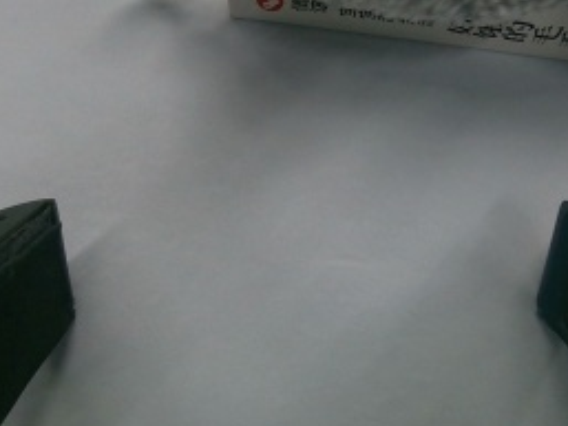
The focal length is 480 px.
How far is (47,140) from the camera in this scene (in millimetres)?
110

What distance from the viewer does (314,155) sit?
0.363 ft

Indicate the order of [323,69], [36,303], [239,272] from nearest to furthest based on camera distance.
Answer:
[36,303], [239,272], [323,69]

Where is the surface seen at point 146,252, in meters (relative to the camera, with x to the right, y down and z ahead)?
(-0.029, 0.008, 0.100)

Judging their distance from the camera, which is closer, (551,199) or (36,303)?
(36,303)

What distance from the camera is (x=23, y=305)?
0.070 m

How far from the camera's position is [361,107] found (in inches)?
4.60

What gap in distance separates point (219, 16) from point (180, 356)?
3.44 inches

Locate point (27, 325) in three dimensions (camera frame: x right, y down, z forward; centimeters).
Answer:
(-3.9, 1.7, 7.1)

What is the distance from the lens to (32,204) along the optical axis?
0.079 meters

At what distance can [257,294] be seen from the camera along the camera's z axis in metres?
0.097

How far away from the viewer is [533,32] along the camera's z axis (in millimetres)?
118

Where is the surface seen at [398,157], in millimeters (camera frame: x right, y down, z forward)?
(26, -13, 111)

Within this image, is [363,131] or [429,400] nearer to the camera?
[429,400]

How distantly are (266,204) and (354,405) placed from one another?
0.146 ft

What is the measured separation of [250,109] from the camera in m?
0.116

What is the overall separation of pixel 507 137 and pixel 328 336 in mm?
64

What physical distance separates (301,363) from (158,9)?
0.321 feet

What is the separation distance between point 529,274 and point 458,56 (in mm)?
59

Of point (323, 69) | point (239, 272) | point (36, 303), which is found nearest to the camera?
point (36, 303)

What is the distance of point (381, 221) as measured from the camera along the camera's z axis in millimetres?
104

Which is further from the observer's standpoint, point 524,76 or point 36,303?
point 524,76

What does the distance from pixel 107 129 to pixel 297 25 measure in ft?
0.183
